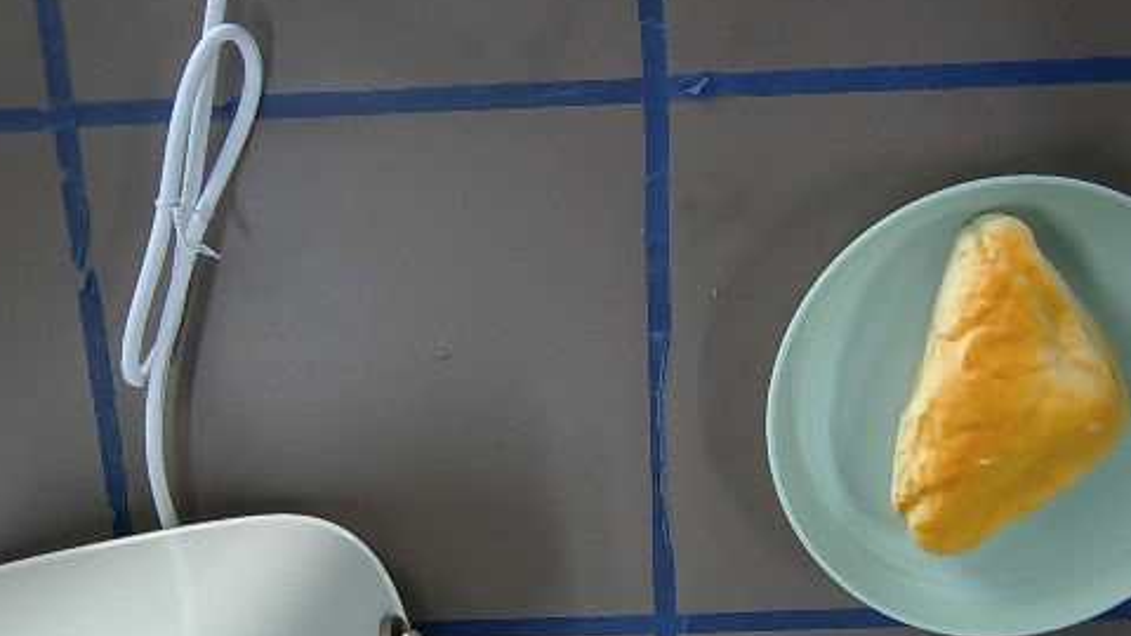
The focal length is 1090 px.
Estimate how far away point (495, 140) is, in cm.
44.9
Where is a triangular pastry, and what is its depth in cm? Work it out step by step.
Position in the image: (1019, 406)
Opposite edges: (899, 434), (1085, 310)
Apparent size = √((1085 − 899)² + (434 − 310)²) = 224 px
Physical size ≈ 8.7 cm
Distance = focal length × physical size / apparent size = 1090 × 8.7 / 224 = 42.3 cm
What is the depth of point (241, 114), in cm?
44.8
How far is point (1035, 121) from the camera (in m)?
0.44
